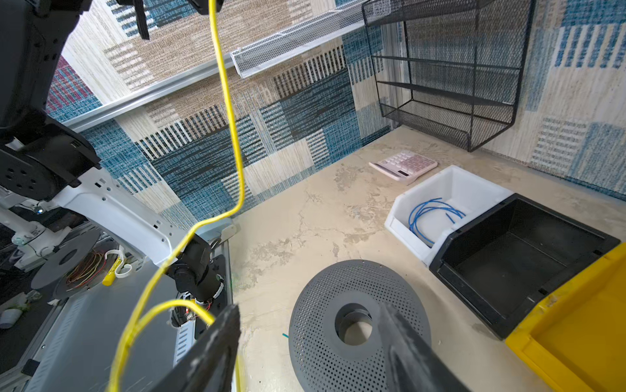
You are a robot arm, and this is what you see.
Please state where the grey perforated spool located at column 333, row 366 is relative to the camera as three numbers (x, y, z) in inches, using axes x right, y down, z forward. [1.2, 8.3, 11.3]
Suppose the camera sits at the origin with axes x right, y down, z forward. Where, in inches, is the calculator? [10.6, -2.8, 23.8]
